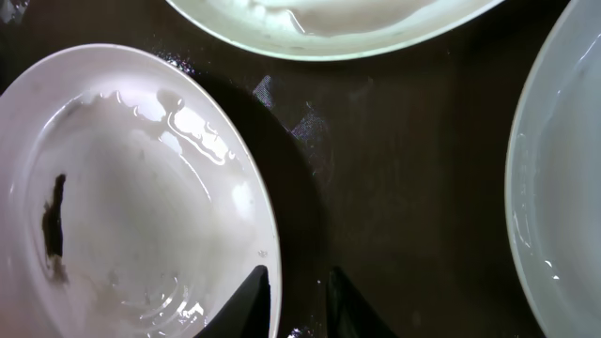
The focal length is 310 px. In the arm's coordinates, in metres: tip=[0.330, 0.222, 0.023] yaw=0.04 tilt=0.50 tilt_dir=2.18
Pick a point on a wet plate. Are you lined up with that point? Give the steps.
Wet plate: pixel (138, 235)
Where the gripper would land: (318, 253)
Offset right in the picture: about -0.089 m
Offset up in the picture: about 0.001 m
Picture right, in the arm's axes = (cos(yaw), sin(yaw)) = (cos(0.04), sin(0.04)) = (0.999, 0.040)
Picture up, in the arm's axes = (-sin(yaw), cos(yaw)) = (-0.040, 0.999)
Move = offset right * picture right + offset up * picture up = -0.089 * (0.999, 0.040) + 0.001 * (-0.040, 0.999) = (-0.089, -0.003) m
Goal = tip + move = (0.330, 0.222) + (-0.089, -0.003) = (0.241, 0.219) m
Length of the move = sqrt((-0.089)^2 + (-0.003)^2) = 0.089 m
Lined up (within 0.02 m)? 0.089 >= 0.02, so no
